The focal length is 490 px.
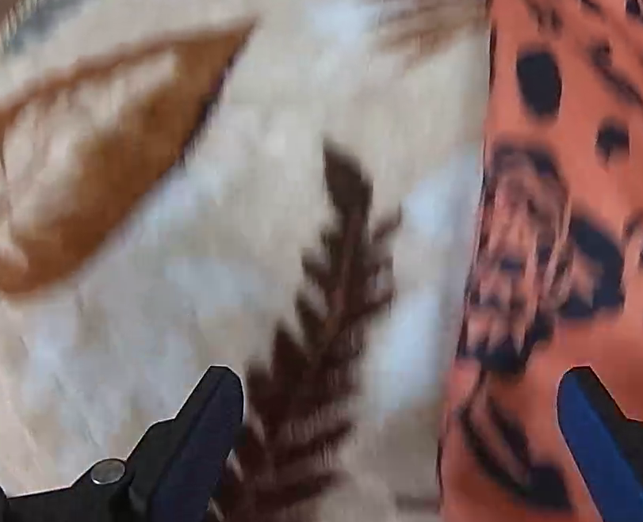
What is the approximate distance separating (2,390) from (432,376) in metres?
0.172

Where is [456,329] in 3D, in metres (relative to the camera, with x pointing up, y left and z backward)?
(-0.022, -0.042, -0.148)

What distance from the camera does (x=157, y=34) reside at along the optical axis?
0.694ft

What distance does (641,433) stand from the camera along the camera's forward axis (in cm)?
7.4

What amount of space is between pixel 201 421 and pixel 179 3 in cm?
21.3

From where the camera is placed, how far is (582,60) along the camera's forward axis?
15.2cm

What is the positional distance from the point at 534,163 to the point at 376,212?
0.055 metres

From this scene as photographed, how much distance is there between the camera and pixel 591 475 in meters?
0.081

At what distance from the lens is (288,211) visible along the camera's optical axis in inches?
6.57

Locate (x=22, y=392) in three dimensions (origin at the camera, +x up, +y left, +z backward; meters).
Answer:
(-0.053, 0.123, -0.166)

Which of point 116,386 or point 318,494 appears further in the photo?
point 116,386

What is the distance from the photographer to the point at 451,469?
0.421 ft

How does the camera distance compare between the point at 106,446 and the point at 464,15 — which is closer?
the point at 106,446

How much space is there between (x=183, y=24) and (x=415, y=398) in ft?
0.650

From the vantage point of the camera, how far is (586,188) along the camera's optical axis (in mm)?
134

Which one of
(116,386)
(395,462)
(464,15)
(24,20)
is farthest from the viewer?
(24,20)

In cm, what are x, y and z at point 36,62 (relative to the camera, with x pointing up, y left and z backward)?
(10.2, 15.8, -21.4)

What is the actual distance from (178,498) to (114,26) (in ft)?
0.753

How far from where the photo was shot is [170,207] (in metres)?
0.175

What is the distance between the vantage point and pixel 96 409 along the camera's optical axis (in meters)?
0.160

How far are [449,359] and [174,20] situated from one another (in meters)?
0.200

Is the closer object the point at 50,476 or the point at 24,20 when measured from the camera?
the point at 50,476

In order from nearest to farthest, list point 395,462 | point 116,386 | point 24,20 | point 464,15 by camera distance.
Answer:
point 395,462 → point 116,386 → point 464,15 → point 24,20
